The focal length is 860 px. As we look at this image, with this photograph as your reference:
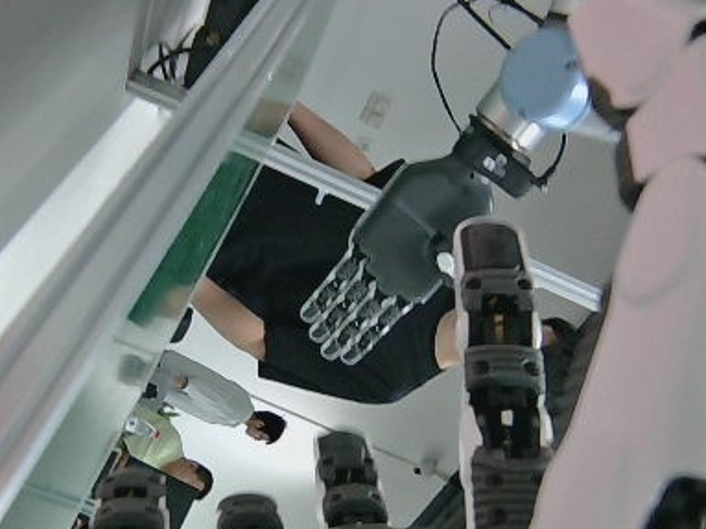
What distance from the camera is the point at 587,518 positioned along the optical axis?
85mm

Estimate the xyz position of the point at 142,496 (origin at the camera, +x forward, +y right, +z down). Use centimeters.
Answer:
(20.4, -5.1, 5.7)

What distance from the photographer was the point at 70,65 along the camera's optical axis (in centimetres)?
85.2

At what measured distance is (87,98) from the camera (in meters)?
0.949

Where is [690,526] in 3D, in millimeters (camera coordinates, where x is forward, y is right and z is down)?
(81, 32, 25)

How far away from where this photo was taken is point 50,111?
841mm

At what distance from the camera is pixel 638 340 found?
0.090 meters

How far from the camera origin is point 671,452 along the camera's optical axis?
82 mm

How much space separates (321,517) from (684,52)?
0.146 m

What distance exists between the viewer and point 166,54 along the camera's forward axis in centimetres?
123.9

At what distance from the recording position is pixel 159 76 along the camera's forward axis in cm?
126.0

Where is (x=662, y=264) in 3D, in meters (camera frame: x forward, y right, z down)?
(0.093, 0.033, 0.000)

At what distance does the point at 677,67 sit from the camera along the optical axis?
108 mm
